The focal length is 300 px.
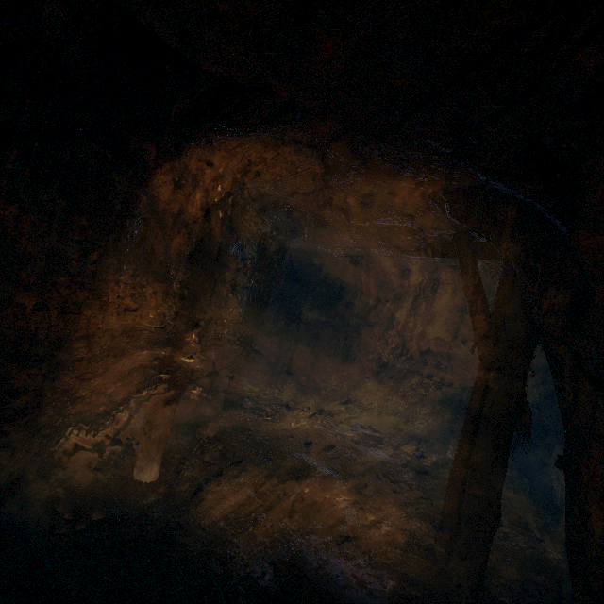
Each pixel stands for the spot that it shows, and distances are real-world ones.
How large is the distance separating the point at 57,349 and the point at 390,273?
738cm

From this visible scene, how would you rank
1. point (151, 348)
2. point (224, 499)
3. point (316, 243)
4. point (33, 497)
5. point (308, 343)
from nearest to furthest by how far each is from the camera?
point (33, 497) < point (224, 499) < point (151, 348) < point (316, 243) < point (308, 343)

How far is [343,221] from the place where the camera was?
5.41 metres

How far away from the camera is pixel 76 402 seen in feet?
12.3

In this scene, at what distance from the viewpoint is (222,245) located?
561 cm

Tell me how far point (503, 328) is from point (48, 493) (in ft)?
18.6

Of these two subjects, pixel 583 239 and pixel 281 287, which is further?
pixel 281 287

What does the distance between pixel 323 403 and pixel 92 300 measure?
255 inches

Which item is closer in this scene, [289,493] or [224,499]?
[224,499]

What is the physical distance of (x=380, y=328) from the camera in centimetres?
859

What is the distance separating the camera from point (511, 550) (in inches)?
173

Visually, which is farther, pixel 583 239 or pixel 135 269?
pixel 135 269

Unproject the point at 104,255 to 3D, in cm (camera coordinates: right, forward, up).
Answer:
(-204, 311, 48)

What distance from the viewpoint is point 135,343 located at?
4.49 m

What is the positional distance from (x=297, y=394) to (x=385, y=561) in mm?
5286

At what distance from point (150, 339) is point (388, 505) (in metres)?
4.67

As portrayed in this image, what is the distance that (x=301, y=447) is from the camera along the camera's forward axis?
5.99 meters

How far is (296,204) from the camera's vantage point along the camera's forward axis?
5434 millimetres

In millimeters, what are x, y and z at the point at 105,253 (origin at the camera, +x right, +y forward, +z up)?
(-2028, 3113, 501)

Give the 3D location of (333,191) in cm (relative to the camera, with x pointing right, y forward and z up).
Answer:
(49, 464, 170)

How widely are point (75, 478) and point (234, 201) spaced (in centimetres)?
419

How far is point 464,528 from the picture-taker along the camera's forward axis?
351 cm

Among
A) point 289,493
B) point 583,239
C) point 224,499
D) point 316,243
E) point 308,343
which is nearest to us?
point 583,239
